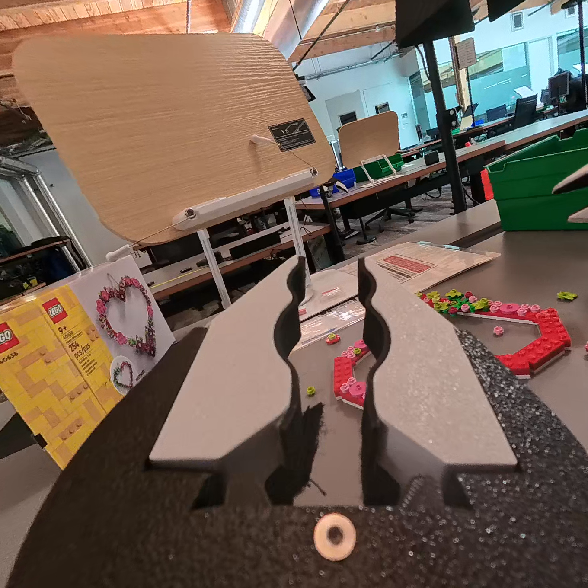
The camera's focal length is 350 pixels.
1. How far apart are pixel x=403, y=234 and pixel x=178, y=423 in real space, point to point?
about 3989 millimetres
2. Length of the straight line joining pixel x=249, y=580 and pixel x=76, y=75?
about 491 millimetres
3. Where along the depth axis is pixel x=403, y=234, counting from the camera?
about 3786 millimetres
